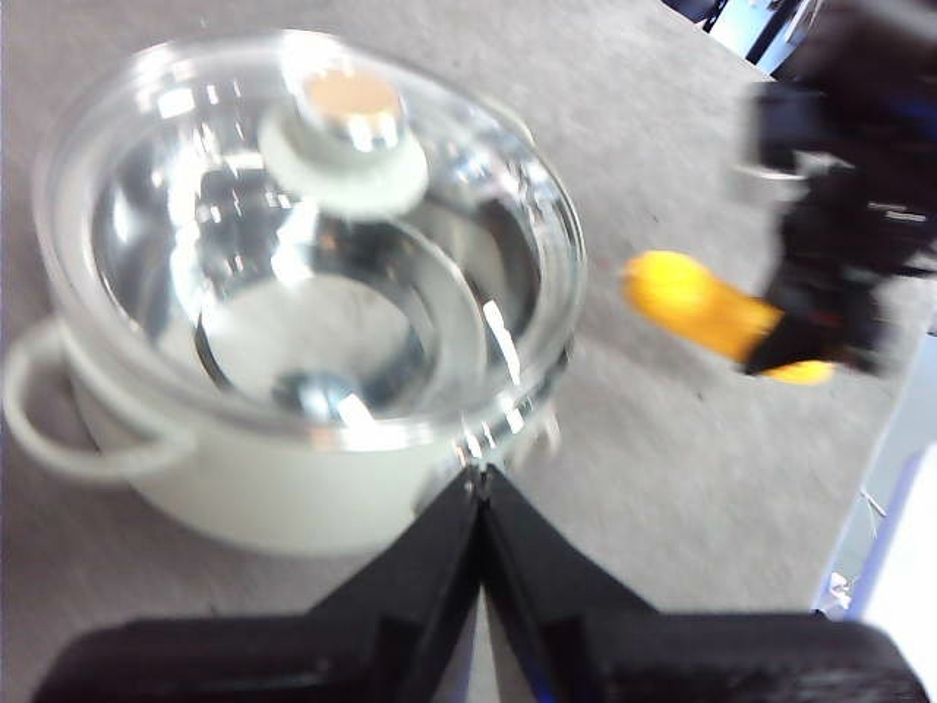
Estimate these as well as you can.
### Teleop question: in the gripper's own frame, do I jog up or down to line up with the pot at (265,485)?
Down.

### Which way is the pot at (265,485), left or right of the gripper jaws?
Left.

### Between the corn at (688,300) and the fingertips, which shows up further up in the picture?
The corn at (688,300).

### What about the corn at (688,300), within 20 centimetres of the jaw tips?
No.

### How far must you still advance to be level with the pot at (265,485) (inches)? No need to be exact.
Approximately 5 inches.

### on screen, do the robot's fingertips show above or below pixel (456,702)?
Above.

